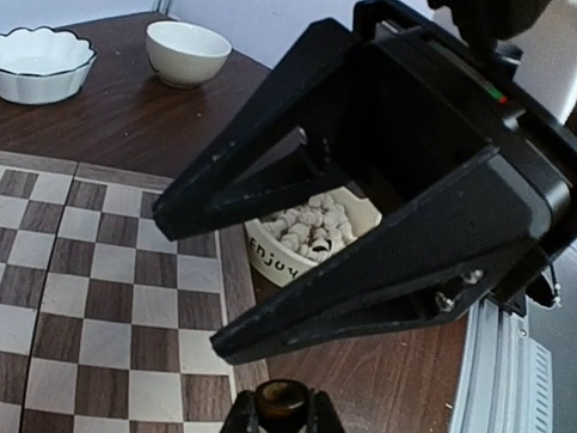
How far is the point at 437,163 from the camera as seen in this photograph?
11.2 centimetres

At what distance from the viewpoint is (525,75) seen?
9.9 cm

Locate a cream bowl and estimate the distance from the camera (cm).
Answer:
(268,257), 31.8 cm

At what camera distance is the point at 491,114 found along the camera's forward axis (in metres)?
0.091

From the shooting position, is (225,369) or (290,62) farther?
(225,369)

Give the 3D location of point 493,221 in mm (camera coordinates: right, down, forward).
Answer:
(44, 1, 79)

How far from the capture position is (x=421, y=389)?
0.986ft

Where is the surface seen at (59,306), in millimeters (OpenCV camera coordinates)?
(-139, 56, 213)

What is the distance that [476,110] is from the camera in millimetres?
92

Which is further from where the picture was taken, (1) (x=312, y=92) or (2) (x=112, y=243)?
(2) (x=112, y=243)

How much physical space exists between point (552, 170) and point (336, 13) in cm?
65.3

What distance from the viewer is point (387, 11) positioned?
0.406 ft

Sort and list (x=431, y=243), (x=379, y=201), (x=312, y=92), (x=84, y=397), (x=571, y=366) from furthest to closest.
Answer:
(x=571, y=366) → (x=84, y=397) → (x=379, y=201) → (x=312, y=92) → (x=431, y=243)

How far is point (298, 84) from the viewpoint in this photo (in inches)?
4.38

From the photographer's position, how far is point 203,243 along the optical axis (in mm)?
299

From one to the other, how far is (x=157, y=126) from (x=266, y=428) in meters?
0.398

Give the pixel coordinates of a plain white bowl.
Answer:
(186, 52)

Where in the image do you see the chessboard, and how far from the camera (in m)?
[111, 262], 0.253 m

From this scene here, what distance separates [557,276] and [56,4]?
0.909 meters

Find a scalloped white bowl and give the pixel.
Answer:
(35,63)
